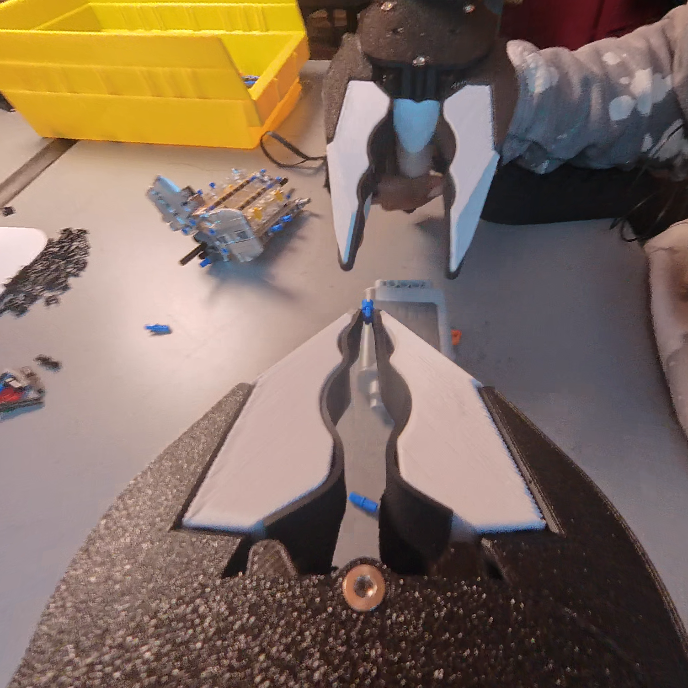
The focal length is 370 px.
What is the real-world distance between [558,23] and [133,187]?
36.11 inches

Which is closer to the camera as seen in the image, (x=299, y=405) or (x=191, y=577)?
(x=191, y=577)

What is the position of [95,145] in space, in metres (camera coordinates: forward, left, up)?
(0.451, 0.283, 0.227)

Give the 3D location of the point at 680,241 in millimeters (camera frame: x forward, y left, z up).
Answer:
(266, -259, 79)

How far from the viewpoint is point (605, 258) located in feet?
0.935

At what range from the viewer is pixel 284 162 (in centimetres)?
40.6

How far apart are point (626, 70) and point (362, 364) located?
303 millimetres

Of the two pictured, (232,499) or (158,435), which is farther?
(158,435)

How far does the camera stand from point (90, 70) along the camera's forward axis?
38.3cm

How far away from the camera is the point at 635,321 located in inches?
9.68

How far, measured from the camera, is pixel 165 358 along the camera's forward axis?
0.848 ft

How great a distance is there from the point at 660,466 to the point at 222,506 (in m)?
0.232

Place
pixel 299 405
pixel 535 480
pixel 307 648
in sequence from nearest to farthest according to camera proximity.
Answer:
pixel 307 648 → pixel 535 480 → pixel 299 405

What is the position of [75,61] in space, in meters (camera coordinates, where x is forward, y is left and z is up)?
(0.378, 0.254, 0.268)

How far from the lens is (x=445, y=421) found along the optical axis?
84 mm

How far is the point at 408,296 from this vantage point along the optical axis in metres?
0.231

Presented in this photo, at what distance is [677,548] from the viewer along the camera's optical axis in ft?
0.537

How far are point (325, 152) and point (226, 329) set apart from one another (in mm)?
254

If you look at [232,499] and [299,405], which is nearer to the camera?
[232,499]

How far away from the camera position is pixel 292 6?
1.519ft

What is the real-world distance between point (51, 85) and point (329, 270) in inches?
14.34

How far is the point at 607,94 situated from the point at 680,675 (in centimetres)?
36.4

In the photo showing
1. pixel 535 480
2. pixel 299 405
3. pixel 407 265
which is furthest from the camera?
pixel 407 265
